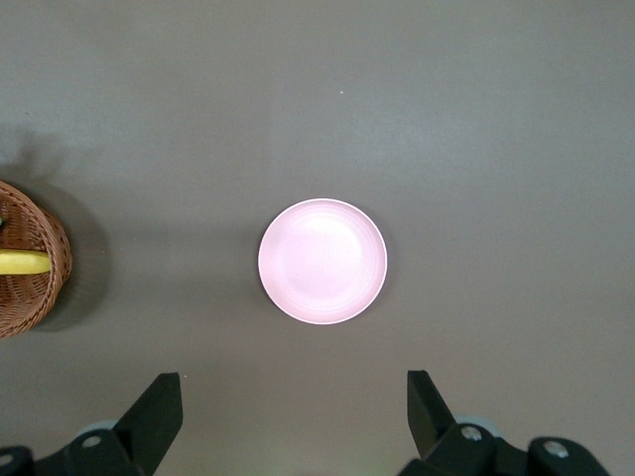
Query: Quick one: depth of the pink plate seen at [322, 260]? In inches, please. Answer in JSON.
Result: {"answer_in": 23.6}
Query: how much left or right till im lined up with the pink plate
In inches, please. Answer in JSON. Count right as positive.
Result: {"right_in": 0.8}
